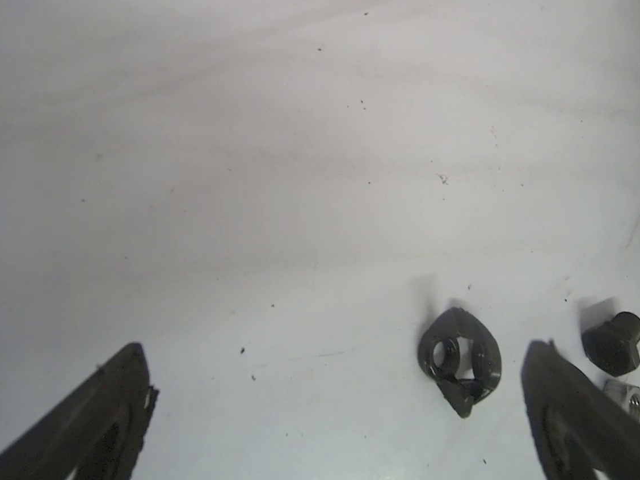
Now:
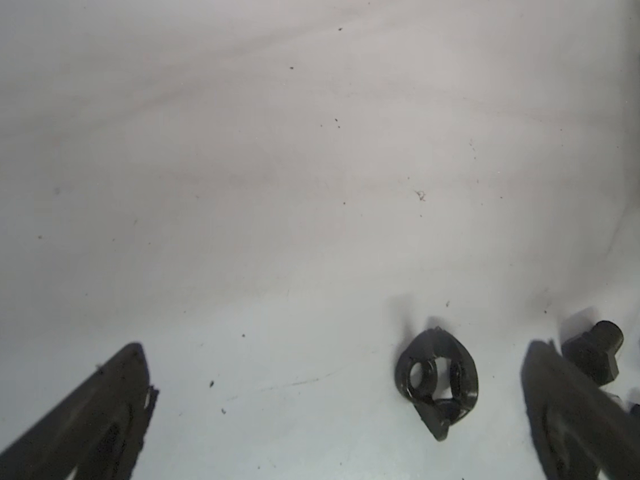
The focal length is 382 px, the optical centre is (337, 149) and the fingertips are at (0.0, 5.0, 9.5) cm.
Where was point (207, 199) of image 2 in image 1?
[235, 173]
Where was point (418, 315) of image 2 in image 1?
[440, 297]
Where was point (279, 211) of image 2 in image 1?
[306, 188]
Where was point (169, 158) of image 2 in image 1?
[199, 133]
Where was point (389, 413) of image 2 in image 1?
[412, 390]
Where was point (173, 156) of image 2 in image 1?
[203, 131]
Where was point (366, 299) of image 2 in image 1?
[389, 278]
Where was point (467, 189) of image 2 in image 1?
[489, 175]
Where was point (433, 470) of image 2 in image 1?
[455, 448]
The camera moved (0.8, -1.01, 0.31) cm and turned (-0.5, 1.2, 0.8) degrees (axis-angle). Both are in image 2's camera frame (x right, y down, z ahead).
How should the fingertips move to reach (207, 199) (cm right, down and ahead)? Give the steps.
Same point in image 1: (235, 173)
Lens distortion: small
Without the rotation = (235, 173) rotated by (0.5, -1.2, -0.8) degrees = (227, 171)
Disparity in y = 171 - 199 = -28 px
Pixels from centre = 171 - 149 = 22 px
Depth = (focal length * move down - pixels from centre * move ahead) / disparity = (382 * (-1.01) - 22 * 0.31) / (-28) = (-385.82 - 6.82) / (-28) = -392.64 / (-28) = 14.0 cm
Right of the camera = (x - centre x) * depth / focal length = (207 - 337) * 14.0 / 382 = -4.8 cm
Down from the camera = (y - centre y) * depth / focal length = (199 - 149) * 14.0 / 382 = 1.8 cm
Offset = (right, down, depth) - fingertips = (-4.8, 1.8, 14.0) - (0.0, 5.0, 9.5) = (-4.8, -3.2, 4.5) cm
If I closed now, would that point be between the fingertips? no
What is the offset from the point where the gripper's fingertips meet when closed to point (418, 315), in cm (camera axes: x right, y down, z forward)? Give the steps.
Same point in image 1: (440, 297)
Lens distortion: small
Without the rotation = (440, 297) rotated by (0.5, -1.2, -0.8) degrees = (433, 291)
Disparity in y = 291 - 315 = -24 px
Pixels from centre = 291 - 149 = 142 px
Depth = (focal length * move down - pixels from centre * move ahead) / disparity = (382 * (-1.01) - 142 * 0.31) / (-24) = (-385.82 - 44.02) / (-24) = -429.84 / (-24) = 17.9 cm
Right of the camera: about 3.8 cm
Down from the camera: about 7.3 cm
Offset = (right, down, depth) - fingertips = (3.8, 7.3, 17.9) - (0.0, 5.0, 9.5) = (3.8, 2.3, 8.4) cm
If I closed now, would that point be between the fingertips? no
